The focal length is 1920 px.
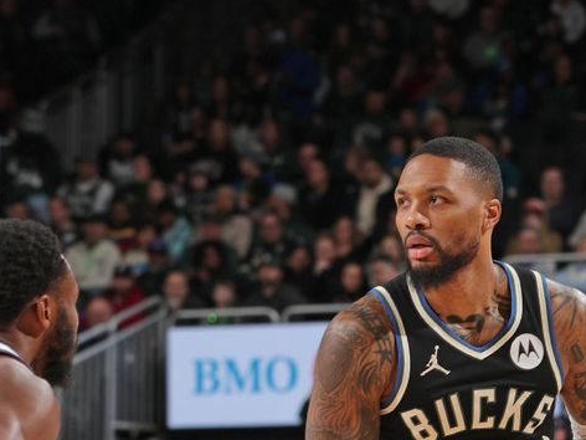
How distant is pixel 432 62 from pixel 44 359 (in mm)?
15575

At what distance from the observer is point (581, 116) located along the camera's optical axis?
59.2 ft

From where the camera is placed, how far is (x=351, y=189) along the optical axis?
58.4 ft

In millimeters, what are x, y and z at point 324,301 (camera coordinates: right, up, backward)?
(270, -694, -16392)

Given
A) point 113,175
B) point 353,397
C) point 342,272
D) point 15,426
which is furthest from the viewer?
point 113,175

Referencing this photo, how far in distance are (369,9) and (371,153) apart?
3379 millimetres

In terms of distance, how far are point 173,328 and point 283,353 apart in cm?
98

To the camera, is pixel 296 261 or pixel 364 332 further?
pixel 296 261

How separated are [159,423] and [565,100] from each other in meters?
5.09

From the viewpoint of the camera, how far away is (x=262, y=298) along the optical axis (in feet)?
53.9

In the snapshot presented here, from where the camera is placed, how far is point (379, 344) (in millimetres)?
5297

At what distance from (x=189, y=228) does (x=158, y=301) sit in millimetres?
1594

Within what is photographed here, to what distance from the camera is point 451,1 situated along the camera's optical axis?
20765 mm

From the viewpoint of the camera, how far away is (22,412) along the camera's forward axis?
172 inches

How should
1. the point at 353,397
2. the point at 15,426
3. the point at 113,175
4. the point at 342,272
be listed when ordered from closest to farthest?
the point at 15,426, the point at 353,397, the point at 342,272, the point at 113,175

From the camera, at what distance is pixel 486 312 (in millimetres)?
5451

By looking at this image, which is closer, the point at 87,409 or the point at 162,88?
the point at 87,409

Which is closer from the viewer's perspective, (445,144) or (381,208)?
(445,144)

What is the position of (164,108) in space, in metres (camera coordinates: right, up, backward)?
(-1.49, 1.29, -22.29)

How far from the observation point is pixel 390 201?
16.9m

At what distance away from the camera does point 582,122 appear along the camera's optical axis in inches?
704

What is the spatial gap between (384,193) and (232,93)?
4329 mm

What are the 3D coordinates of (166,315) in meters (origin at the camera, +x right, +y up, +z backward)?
(-1.09, -0.83, -16.75)
